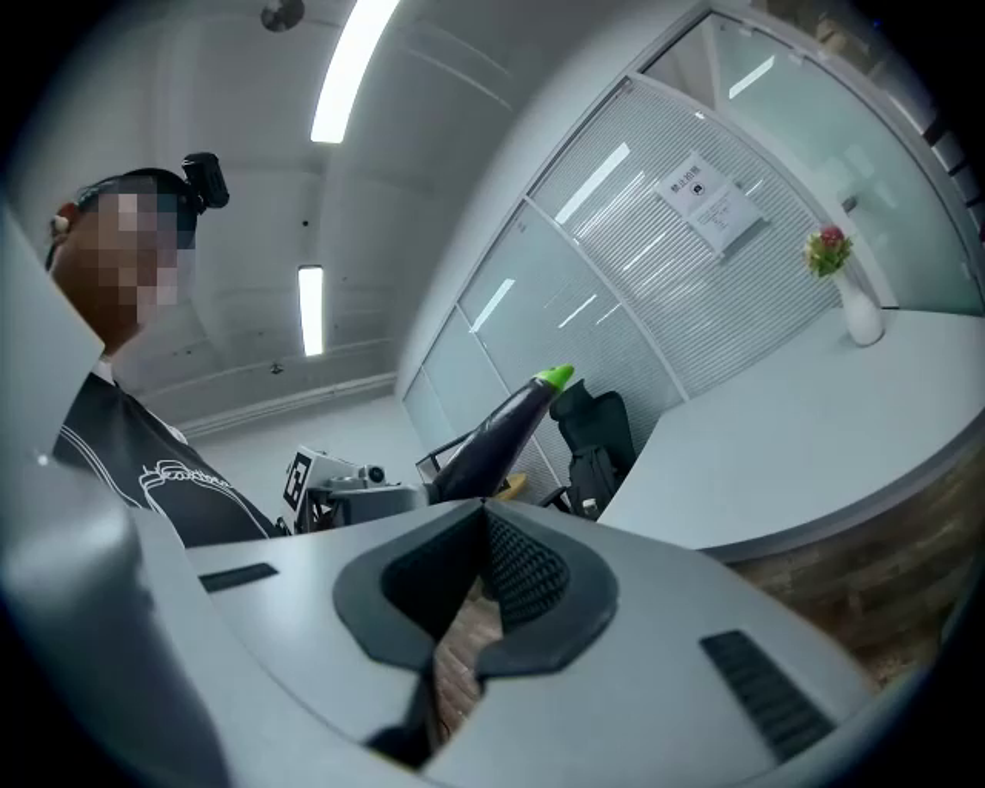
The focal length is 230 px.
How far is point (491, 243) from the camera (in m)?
1.68
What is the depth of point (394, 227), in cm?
229.6
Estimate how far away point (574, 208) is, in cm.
118.1
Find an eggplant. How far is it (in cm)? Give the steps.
Location: (500, 431)
Opposite edges: (484, 419), (521, 452)
Span in pixels = sqrt((521 - 484)^2 + (452 - 419)^2) = 50 px
True span: about 3.4 cm
Distance from the camera = focal length * true span / span in pixels = 230 * 3.4 / 50 = 15.6 cm
